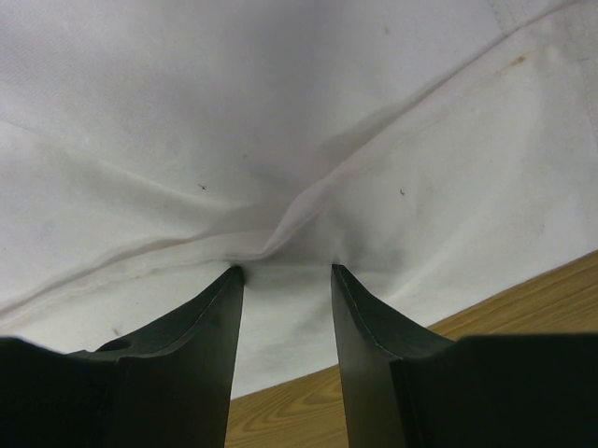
How far away from the viewer does the spot at pixel (227, 220) sit?
139 millimetres

Is it the spot at pixel (185, 174) or the spot at pixel (43, 335) that's farther from the camera?
The spot at pixel (43, 335)

How far back from the lens is the spot at pixel (318, 270)?
152 millimetres

